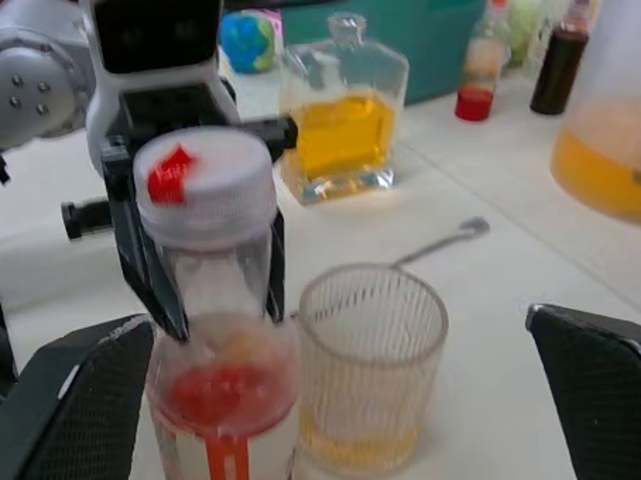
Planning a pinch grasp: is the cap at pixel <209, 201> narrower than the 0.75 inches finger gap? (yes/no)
no
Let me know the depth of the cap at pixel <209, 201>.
approx. 5.5 inches
